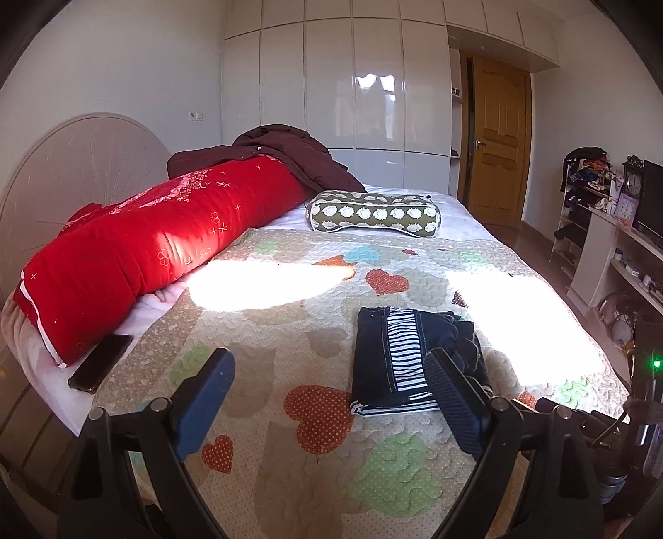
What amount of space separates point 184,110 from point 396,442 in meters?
2.219

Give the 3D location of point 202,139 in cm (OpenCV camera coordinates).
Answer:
(-106.8, -117.9, 171.6)

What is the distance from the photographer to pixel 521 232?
2381 millimetres

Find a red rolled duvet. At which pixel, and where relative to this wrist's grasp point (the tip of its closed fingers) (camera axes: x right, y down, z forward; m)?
(149, 245), offset (-0.362, -0.104, 0.290)

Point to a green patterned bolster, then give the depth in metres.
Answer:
(373, 214), 0.726 metres

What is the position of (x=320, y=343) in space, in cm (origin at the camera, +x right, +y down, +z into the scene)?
(-1.3, 9.2, 36.4)

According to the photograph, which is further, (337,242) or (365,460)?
(337,242)

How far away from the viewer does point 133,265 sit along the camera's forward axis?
38.6 cm

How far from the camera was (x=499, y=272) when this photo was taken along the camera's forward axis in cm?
52.1

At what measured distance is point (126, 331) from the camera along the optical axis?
378 millimetres

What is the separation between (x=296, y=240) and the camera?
700mm

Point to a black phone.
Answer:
[102, 363]

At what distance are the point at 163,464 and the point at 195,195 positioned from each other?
2.063 feet

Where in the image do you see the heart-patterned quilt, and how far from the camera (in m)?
(290, 315), 0.420 m

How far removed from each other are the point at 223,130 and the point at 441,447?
2.538 m

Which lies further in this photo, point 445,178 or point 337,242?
point 445,178

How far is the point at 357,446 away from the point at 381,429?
0.034 m

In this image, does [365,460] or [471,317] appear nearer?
[365,460]

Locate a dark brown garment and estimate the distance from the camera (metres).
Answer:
(290, 158), 0.882 metres

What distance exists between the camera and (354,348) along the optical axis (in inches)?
13.87

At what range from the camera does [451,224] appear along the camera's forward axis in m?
0.859

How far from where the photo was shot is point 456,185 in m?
2.404
